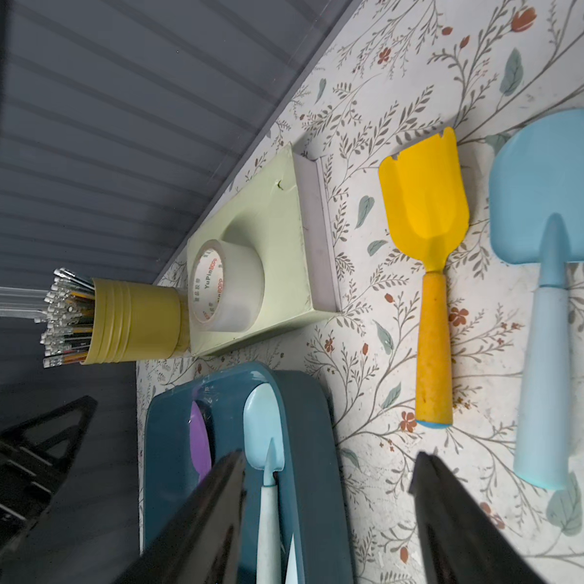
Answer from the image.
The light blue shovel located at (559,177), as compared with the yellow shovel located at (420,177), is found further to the right in the image.
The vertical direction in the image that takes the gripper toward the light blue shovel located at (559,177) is up.
